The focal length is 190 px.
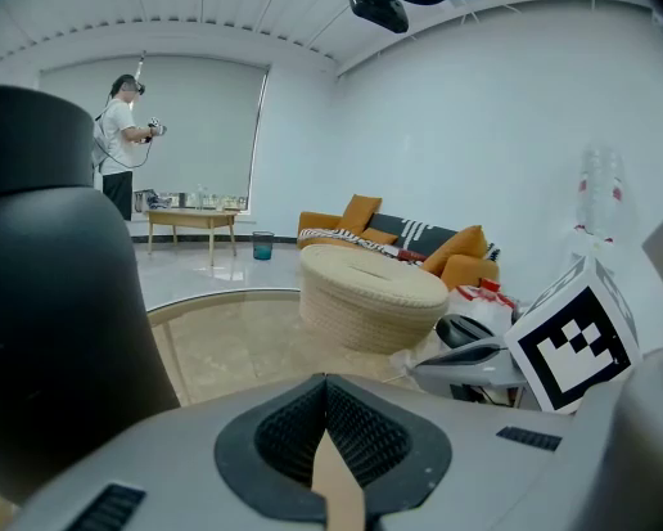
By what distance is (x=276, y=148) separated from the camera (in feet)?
8.049

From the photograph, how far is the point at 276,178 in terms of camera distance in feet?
8.496

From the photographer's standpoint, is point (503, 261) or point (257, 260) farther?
point (257, 260)

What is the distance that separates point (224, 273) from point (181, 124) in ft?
7.100

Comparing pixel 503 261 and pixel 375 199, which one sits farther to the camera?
pixel 375 199

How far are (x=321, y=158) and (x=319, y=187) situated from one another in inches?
17.07

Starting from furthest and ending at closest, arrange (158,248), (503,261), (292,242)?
(292,242)
(158,248)
(503,261)

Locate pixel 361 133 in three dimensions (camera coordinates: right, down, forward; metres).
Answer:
(0.380, -1.641, 2.180)

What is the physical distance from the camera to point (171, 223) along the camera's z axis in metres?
1.466

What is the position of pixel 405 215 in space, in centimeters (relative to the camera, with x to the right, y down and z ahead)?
(67.9, -46.7, 173.0)

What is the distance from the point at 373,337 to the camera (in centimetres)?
21.4

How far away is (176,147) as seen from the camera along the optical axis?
6.188 feet

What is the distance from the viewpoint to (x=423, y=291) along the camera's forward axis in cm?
22.1

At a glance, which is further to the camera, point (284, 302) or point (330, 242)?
point (330, 242)

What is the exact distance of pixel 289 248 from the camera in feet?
8.670

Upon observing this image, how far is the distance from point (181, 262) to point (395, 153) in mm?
2290

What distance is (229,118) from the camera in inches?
82.48

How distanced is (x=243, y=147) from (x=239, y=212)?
0.915 m

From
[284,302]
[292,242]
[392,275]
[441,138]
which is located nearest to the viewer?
[392,275]

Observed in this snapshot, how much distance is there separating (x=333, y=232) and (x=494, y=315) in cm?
162.0

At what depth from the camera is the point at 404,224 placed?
1.683 meters

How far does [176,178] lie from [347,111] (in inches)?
97.07

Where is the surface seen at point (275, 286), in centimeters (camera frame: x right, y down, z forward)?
(-42.3, 15.3, 142.9)
